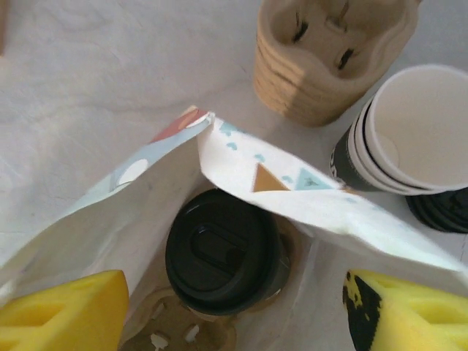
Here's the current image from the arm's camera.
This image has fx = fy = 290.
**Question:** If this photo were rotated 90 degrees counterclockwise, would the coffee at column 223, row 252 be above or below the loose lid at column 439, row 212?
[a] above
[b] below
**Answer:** [b]

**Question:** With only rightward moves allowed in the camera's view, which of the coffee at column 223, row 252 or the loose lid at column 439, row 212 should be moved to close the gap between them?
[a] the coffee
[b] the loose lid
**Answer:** [a]

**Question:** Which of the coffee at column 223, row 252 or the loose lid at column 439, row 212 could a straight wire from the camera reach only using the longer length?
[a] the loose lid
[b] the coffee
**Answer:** [a]

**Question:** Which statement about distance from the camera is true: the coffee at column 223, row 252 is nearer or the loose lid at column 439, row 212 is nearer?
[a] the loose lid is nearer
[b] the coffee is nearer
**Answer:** [b]

